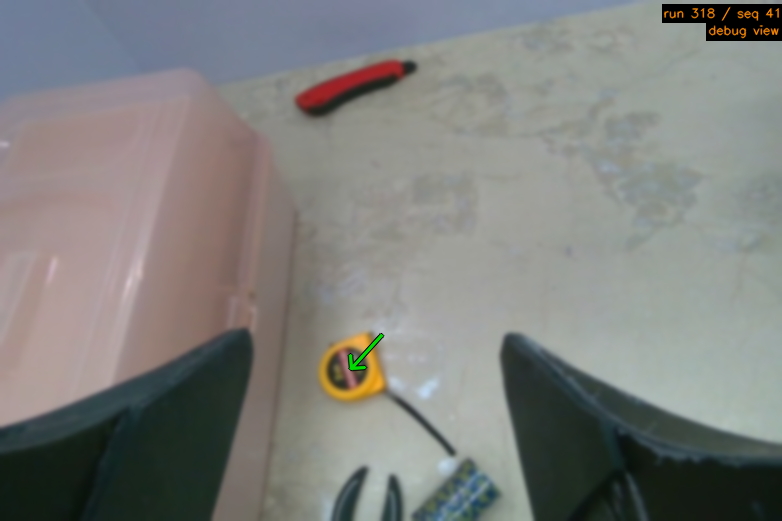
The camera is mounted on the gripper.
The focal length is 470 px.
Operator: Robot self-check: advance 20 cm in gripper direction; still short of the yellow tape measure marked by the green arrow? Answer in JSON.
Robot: {"value": false}
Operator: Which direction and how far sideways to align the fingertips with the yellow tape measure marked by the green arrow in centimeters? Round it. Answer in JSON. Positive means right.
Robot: {"right_cm": -4}
